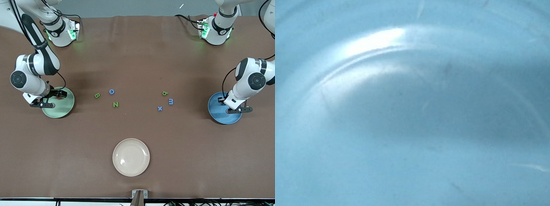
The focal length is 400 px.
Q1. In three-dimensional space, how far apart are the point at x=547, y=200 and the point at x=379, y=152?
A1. roughly 6.8 cm

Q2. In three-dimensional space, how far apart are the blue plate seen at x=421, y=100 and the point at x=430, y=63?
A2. roughly 1.4 cm

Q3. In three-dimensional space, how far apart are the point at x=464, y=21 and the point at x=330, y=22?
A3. roughly 4.8 cm

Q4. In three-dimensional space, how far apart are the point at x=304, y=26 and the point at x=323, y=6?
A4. roughly 1.0 cm

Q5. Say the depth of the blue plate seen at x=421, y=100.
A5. roughly 15.1 cm

